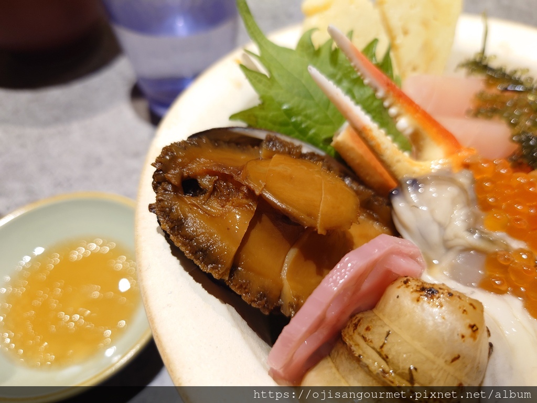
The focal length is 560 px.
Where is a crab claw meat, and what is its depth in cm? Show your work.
Pixel: (403, 115)
Endpoints: (328, 29), (441, 167)
Size in pixels = sqrt((441 - 328)**2 + (167 - 29)**2) = 178 px
Real size ~ 5.3 cm
Depth = focal length * real size / size in pixels = 560 * 5.3 / 178 = 16.7 cm
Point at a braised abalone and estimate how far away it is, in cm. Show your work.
Pixel: (263, 211)
Endpoints: (153, 179), (389, 231)
Size in pixels = sqrt((389 - 153)**2 + (231 - 179)**2) = 242 px
Real size ~ 6.3 cm
Depth = focal length * real size / size in pixels = 560 * 6.3 / 242 = 14.6 cm
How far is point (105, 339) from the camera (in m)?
0.190
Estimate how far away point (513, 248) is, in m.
0.156
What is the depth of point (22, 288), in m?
0.205
